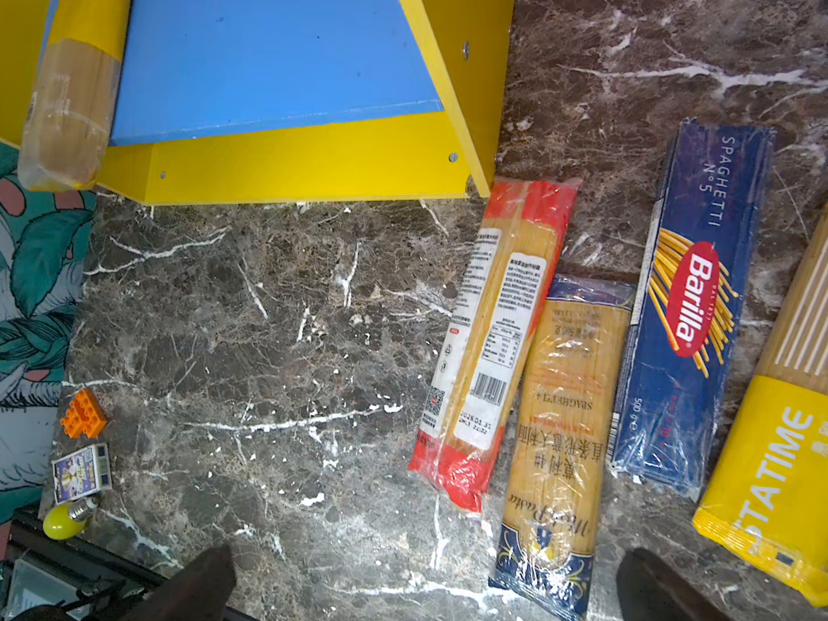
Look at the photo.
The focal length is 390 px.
What's the spatial distance between the red-ended bag at column 493, row 341 and the yellow bag at column 821, row 385? Measure in cm. Just the number.

23.3

What width must the gripper clear to close on the blue-ended bag at column 556, row 445? Measure in cm. Just the number.

7.1

need distance the blue-ended bag at column 556, row 445 to the dark blue Barilla box at column 689, row 307
Measure in cm. Just the number.

14.1

